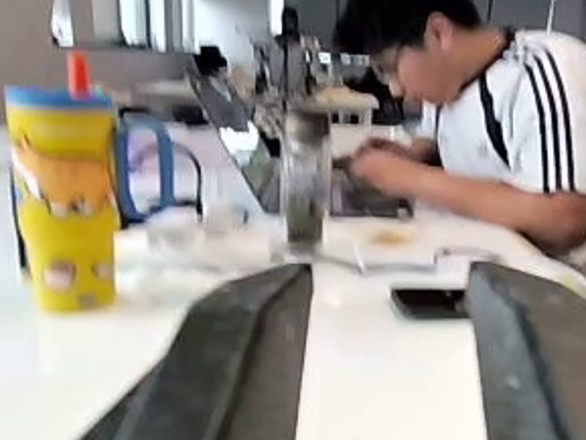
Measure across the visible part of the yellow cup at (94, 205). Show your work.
Real size ≈ 19.3 cm
Edges: (86, 98), (103, 304)
Size in pixels = √((103 - 86)² + (304 - 98)²) = 207 px
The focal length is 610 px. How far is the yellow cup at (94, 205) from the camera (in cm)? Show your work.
Distance from the camera = focal length · real size / size in pixels = 610 · 19.3 / 207 = 56.9 cm
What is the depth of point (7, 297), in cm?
61.0
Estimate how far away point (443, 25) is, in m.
1.089
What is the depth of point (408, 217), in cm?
104.0
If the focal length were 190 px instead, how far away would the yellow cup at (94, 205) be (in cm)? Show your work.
Distance from the camera = focal length · real size / size in pixels = 190 · 19.3 / 207 = 17.7 cm
